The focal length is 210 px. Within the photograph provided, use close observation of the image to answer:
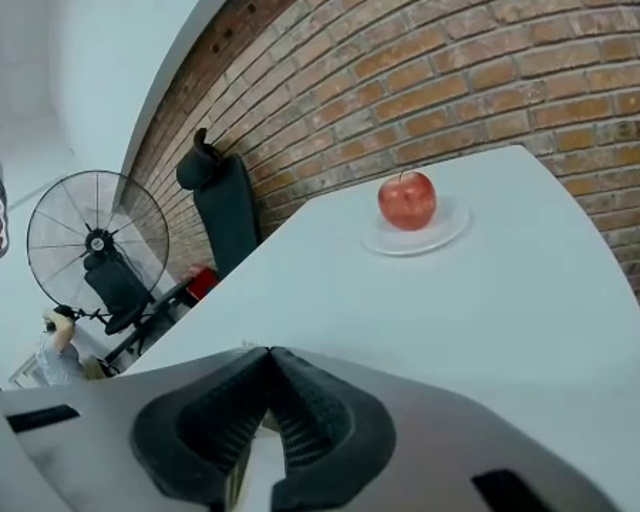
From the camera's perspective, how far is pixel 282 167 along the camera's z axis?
28.64 inches

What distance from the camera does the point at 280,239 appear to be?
52.9 cm

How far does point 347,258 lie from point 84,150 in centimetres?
272.1

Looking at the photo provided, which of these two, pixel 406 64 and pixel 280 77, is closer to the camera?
pixel 406 64

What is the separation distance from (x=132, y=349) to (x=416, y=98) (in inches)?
134.57

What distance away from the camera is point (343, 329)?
0.223m

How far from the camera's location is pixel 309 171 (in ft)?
2.280

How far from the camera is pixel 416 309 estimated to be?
208mm

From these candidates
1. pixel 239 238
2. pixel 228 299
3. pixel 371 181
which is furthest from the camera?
pixel 239 238

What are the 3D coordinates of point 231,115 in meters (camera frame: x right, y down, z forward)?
(-0.309, -0.530, 0.665)

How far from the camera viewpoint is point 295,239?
48.8 centimetres

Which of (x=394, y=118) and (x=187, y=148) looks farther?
(x=187, y=148)

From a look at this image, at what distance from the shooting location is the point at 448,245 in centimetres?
26.1

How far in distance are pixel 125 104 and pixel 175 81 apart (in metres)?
0.319

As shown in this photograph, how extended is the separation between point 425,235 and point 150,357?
1.625 ft

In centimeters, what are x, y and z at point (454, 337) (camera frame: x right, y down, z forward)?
(11.2, 6.6, 16.7)

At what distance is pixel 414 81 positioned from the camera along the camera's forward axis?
1.405ft

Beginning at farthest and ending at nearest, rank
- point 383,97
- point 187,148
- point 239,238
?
point 187,148, point 239,238, point 383,97

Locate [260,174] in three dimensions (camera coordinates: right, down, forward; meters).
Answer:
(-0.222, -0.323, 0.786)

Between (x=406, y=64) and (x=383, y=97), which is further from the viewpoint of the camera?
(x=383, y=97)

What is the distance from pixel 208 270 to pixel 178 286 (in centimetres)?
54.0

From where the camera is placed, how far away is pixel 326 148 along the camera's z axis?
62.4 cm

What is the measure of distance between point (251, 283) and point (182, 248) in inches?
62.65
